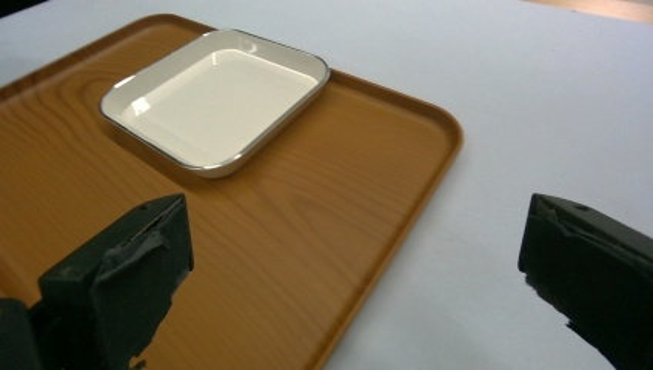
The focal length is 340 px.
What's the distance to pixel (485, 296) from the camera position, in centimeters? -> Maybe 17.6 cm.
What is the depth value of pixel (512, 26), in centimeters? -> Maybe 33.9 cm.
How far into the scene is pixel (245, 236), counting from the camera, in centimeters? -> The camera is 20.6 cm from pixel (245, 236).
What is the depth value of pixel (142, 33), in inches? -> Close to 14.8 in.
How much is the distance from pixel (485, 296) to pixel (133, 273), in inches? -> About 6.7 in apart.
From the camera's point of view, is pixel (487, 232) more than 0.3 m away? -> No
